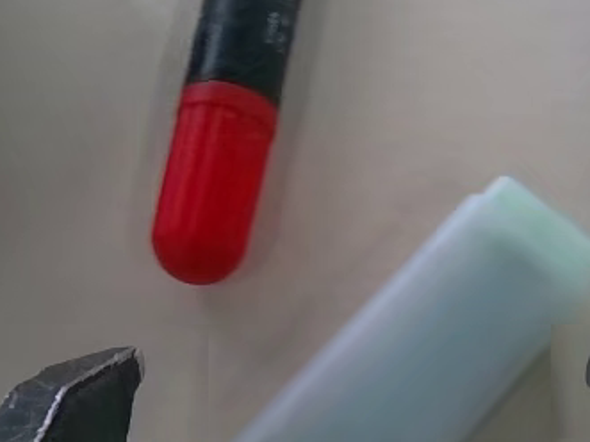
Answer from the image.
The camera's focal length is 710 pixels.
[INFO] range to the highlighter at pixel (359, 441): 106 millimeters.
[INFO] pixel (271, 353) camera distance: 117 millimeters.
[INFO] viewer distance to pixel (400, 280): 117 millimeters.
